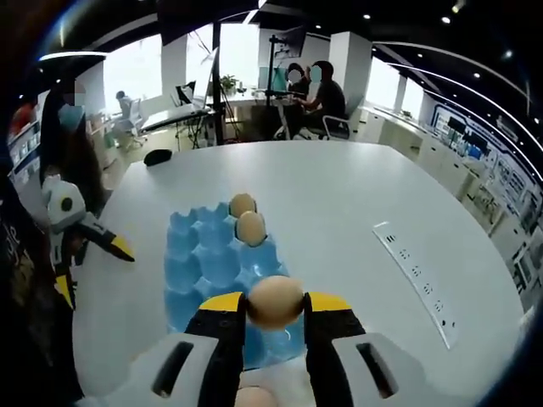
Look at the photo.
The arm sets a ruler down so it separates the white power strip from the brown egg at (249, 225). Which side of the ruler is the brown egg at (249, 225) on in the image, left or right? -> left
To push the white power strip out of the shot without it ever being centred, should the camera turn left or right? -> left
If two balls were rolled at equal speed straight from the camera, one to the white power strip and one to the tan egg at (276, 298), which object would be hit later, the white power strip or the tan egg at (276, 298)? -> the white power strip
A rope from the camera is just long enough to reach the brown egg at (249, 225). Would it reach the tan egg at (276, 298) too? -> yes
